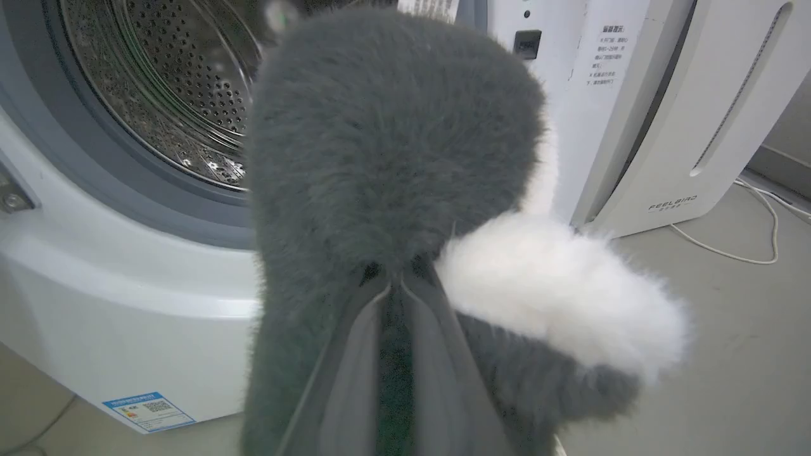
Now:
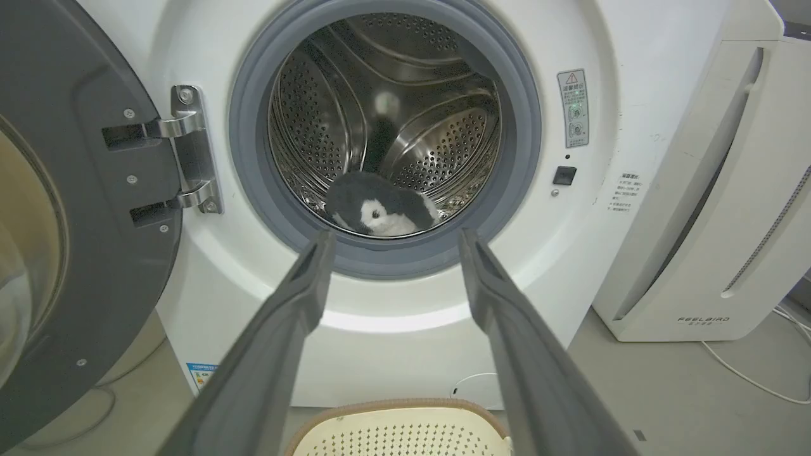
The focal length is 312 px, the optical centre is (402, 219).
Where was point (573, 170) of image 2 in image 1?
[536, 34]
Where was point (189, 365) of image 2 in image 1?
[107, 403]
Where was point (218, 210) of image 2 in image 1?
[28, 204]
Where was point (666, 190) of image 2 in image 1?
[627, 69]
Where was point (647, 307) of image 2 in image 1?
[619, 203]
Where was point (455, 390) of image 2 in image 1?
hidden
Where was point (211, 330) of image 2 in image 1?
[110, 362]
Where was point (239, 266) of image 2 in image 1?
[105, 275]
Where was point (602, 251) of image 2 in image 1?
[583, 144]
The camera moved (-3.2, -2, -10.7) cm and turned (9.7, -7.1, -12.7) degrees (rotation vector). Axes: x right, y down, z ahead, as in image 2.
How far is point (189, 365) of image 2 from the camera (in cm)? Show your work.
Match in image 1: (107, 403)
Lens distortion: too large to triangulate
Depth by eye ≈ 47.6 cm
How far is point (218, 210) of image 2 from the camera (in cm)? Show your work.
Match in image 1: (28, 204)
Lens distortion: too large to triangulate
Depth by eye ≈ 36.5 cm
